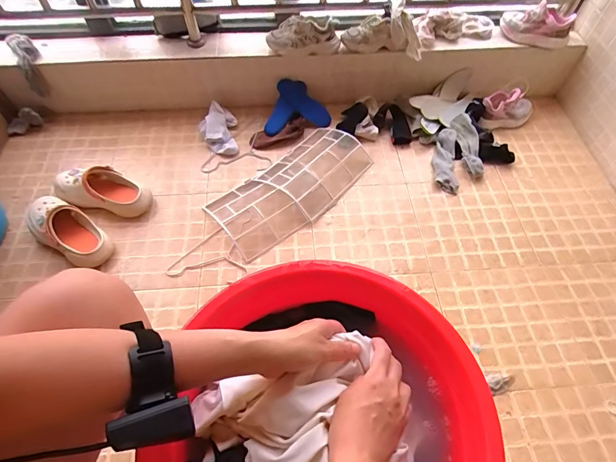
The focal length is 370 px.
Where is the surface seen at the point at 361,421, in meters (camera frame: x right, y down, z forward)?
(0.056, 0.199, 0.391)

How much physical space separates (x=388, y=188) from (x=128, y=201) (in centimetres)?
75.9

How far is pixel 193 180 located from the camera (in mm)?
1136

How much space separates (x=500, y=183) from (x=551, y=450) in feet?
2.353

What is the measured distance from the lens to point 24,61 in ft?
3.524

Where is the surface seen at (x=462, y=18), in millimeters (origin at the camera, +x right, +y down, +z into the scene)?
(508, -701, 1231)

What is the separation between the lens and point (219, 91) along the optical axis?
1.274 meters

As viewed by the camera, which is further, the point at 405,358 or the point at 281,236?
the point at 281,236

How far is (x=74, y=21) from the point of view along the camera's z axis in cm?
107.8

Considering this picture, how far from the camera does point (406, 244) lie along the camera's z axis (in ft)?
3.414

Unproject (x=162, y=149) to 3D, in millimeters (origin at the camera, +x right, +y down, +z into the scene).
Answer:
(-466, -263, 1200)

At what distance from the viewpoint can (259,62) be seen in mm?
1170

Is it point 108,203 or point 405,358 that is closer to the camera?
point 405,358

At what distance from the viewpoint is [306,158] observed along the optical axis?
1142 millimetres

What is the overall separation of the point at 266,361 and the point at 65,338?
7.44 inches

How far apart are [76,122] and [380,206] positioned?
994 millimetres

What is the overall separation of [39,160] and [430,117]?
122.8 centimetres

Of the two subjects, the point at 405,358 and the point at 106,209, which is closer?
the point at 405,358

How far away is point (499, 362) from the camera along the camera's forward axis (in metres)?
0.869

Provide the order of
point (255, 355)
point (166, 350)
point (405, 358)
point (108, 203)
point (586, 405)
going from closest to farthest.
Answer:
point (166, 350), point (255, 355), point (405, 358), point (586, 405), point (108, 203)

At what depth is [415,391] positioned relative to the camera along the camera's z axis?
514 millimetres

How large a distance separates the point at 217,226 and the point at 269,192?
175 mm

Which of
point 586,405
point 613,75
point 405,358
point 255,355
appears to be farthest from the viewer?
point 613,75
